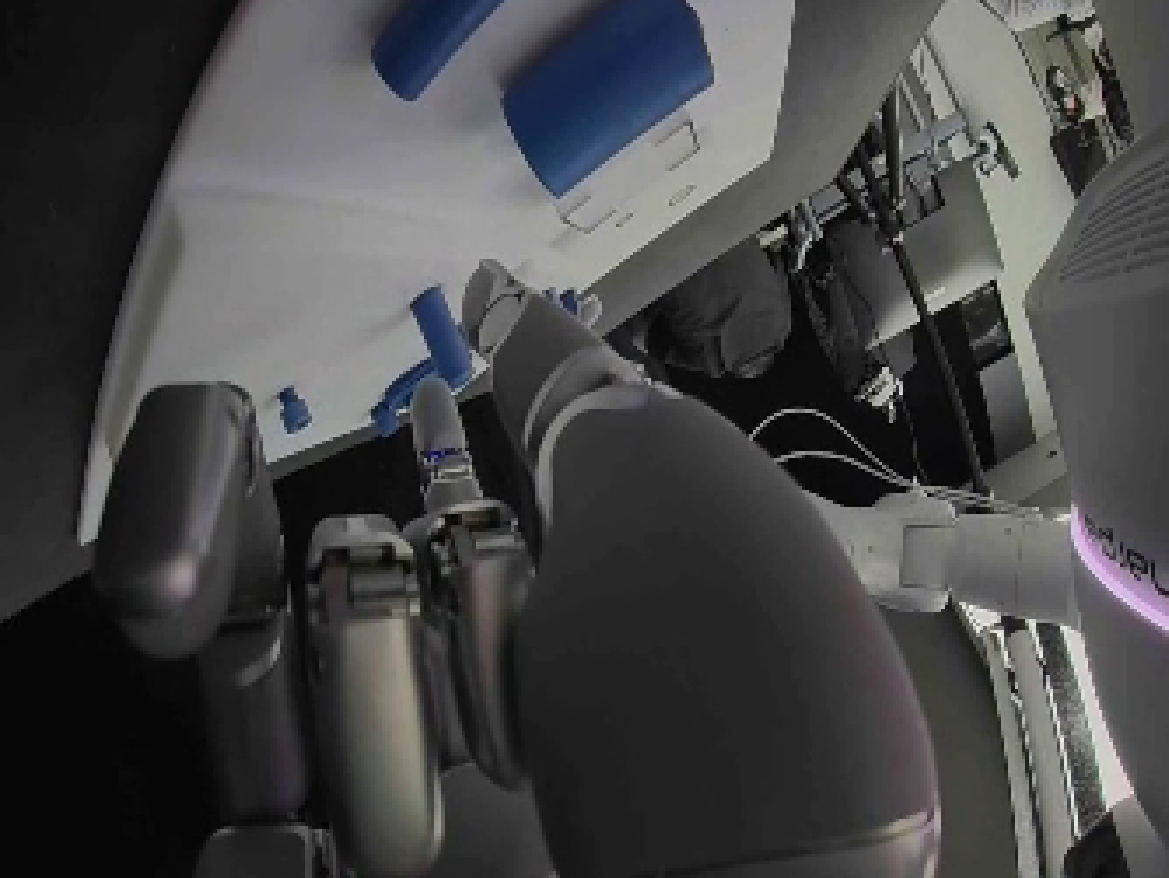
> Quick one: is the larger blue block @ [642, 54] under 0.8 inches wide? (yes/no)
no
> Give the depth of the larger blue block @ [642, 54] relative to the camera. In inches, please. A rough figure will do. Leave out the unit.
4
